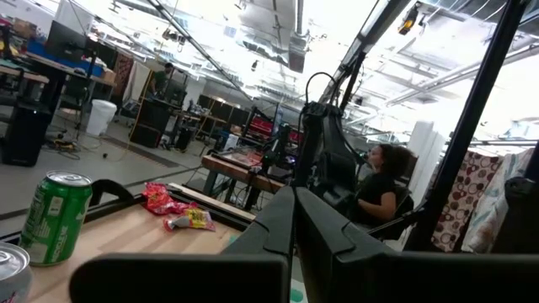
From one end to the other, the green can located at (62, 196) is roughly 0.129 m.
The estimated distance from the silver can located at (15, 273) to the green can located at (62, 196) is 0.191 m.
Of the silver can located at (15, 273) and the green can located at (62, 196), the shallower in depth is the silver can.
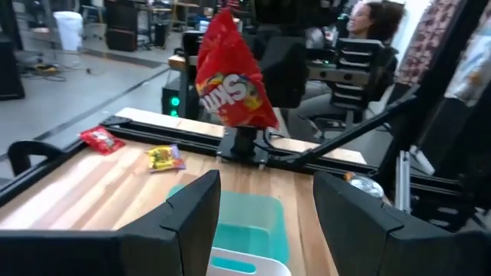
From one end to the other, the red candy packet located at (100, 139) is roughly 0.085 m.
